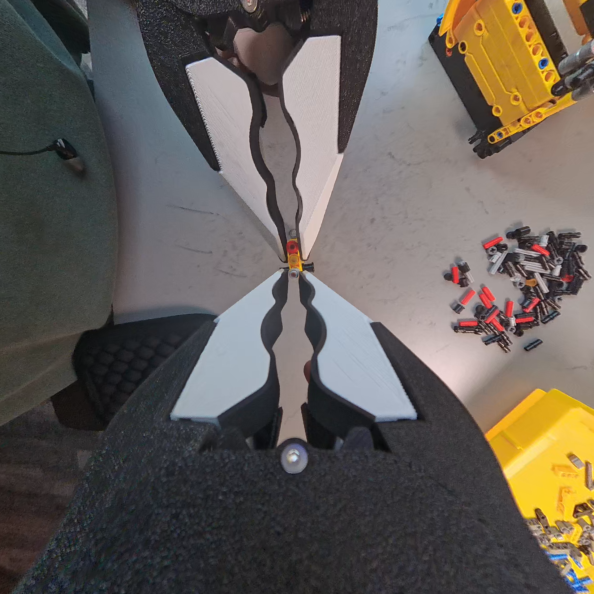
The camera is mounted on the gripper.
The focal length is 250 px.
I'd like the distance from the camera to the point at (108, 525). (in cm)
Roughly 4.3 centimeters.
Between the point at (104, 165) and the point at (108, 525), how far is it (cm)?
Roughly 25.9 centimeters.
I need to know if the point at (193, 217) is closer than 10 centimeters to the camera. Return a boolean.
False
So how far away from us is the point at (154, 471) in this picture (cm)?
Roughly 5.3 centimeters.
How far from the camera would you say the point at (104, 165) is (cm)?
Roughly 21.0 centimeters.
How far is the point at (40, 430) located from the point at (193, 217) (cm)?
Roughly 172.9 centimeters.
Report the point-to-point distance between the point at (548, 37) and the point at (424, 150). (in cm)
Roughly 9.6 centimeters.
